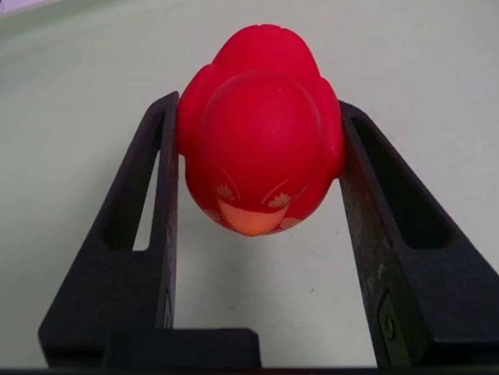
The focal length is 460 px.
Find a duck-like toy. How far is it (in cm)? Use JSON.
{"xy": [261, 130], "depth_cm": 9.9}
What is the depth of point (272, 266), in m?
0.167
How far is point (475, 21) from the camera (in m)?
0.219
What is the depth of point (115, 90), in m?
0.214
